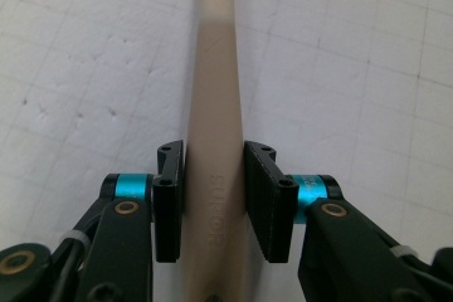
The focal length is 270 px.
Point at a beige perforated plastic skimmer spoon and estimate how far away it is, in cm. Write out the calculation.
Position in the image: (213, 144)
Edge pixels: (188, 150), (242, 150)
Size in pixels = 242 - 188 = 54 px
Physical size ≈ 1.8 cm
Depth = focal length × physical size / size in pixels = 270 × 1.8 / 54 = 9.0 cm
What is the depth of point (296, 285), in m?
0.105
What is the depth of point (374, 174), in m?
0.116
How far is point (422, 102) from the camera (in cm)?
12.5
